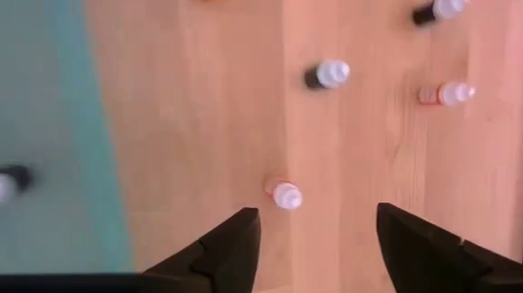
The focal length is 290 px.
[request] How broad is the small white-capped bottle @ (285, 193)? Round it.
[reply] Around 2 cm
